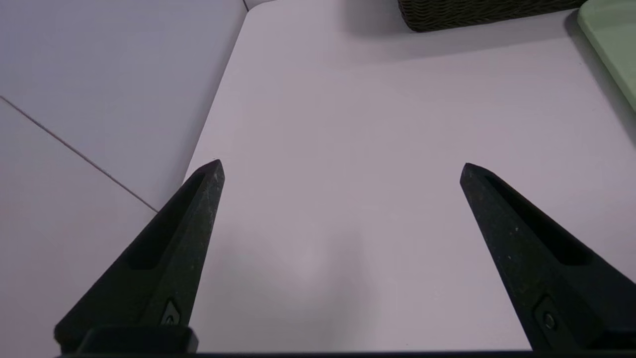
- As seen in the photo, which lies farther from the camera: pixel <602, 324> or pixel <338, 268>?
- Pixel <338, 268>.
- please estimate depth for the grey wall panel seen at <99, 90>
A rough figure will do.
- 277 millimetres.
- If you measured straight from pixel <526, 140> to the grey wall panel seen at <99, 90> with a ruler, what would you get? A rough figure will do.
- 379 millimetres.
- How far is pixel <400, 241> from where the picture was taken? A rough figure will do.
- 261 millimetres.
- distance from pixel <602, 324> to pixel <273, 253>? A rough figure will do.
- 244 millimetres.
